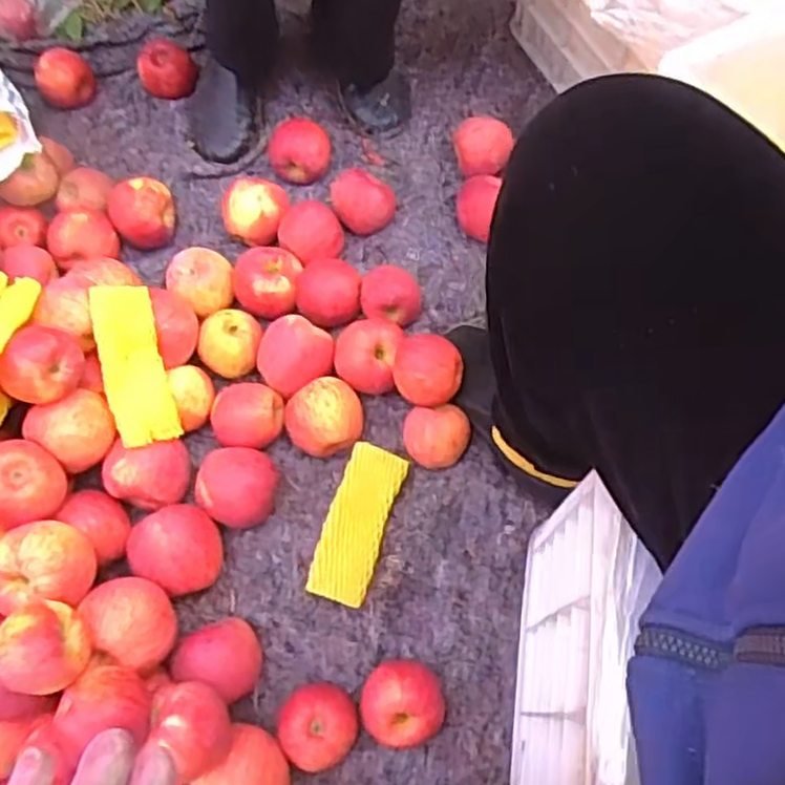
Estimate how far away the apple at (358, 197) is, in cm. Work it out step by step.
Edge pixels: (361, 169), (361, 235)
Real size ≈ 7.7 cm
Apparent size = 235 - 169 = 66 px
Focal length ≈ 750 px
Distance = focal length × real size / apparent size = 750 × 7.7 / 66 = 87.5 cm
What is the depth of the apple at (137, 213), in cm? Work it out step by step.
Edge pixels: (142, 176), (142, 250)
Real size ≈ 8.6 cm
Apparent size = 250 - 176 = 74 px
Distance = focal length × real size / apparent size = 750 × 8.6 / 74 = 87.2 cm
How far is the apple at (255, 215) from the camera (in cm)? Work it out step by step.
Edge pixels: (253, 176), (253, 246)
Real size ≈ 8.1 cm
Apparent size = 246 - 176 = 70 px
Distance = focal length × real size / apparent size = 750 × 8.1 / 70 = 86.8 cm
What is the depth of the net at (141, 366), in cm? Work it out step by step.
Edge pixels: (113, 286), (152, 444)
Real size ≈ 15.9 cm
Apparent size = √((152 - 113)² + (444 - 286)²) = 163 px
Distance = focal length × real size / apparent size = 750 × 15.9 / 163 = 73.2 cm
